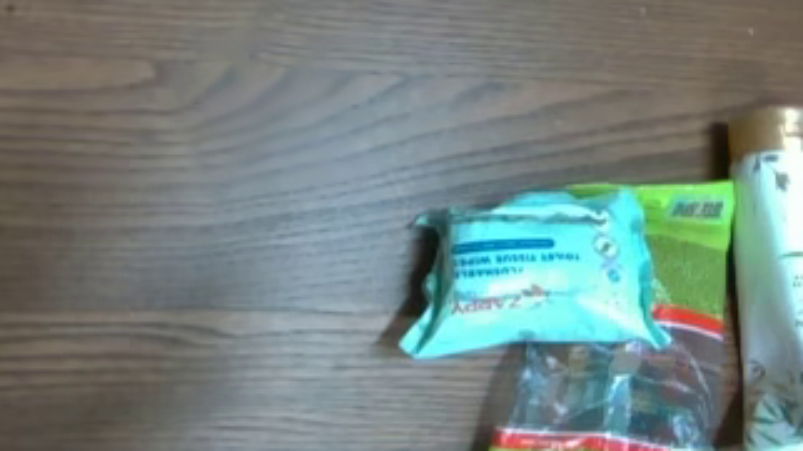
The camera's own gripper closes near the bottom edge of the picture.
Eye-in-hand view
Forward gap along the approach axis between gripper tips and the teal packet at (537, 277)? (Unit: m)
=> 0.247 metres
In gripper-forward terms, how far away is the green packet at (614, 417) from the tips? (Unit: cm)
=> 23.9 centimetres
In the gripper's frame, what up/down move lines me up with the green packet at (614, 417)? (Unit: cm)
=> down by 22.6 centimetres
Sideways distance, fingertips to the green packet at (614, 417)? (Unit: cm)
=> right by 12.3 centimetres
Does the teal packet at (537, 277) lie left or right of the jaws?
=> right
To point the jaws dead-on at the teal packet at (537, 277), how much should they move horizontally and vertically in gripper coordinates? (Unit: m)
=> right by 0.078 metres and down by 0.147 metres
